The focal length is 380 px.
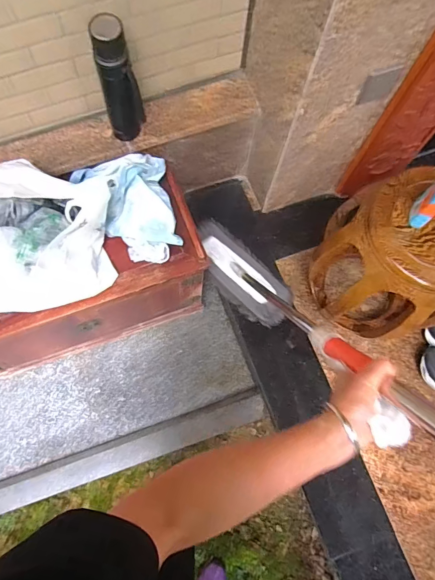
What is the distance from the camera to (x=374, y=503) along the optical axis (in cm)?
109.4

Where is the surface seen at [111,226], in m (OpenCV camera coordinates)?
(-0.300, -0.174, 1.062)

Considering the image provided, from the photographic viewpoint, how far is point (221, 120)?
1.172 m

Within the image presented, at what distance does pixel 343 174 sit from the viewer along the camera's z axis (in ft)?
4.394

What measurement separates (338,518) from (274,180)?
1.027m

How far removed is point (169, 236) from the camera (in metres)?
1.034

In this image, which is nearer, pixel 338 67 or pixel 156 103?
pixel 338 67

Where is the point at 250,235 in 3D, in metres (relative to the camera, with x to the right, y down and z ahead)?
(0.110, -0.181, 1.361)

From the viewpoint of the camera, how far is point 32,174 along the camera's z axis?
2.738 feet

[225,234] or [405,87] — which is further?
[225,234]

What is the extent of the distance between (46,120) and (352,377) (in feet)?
3.451

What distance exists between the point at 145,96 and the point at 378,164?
748 millimetres

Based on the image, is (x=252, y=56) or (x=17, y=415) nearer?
(x=252, y=56)

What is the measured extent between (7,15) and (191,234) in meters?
0.605

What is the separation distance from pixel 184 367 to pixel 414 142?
3.456 feet

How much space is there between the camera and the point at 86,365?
4.607 ft

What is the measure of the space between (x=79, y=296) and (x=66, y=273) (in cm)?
8.7

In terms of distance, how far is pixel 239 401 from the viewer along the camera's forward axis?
1417mm

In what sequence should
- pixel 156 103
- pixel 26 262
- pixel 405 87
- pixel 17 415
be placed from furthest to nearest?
pixel 17 415, pixel 156 103, pixel 405 87, pixel 26 262

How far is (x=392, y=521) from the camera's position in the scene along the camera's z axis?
109.4 cm

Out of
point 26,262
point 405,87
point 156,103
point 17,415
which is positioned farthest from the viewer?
point 17,415

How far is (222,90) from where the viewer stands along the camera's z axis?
3.723ft

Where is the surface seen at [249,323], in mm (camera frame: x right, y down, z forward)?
(104, 120, 1290)
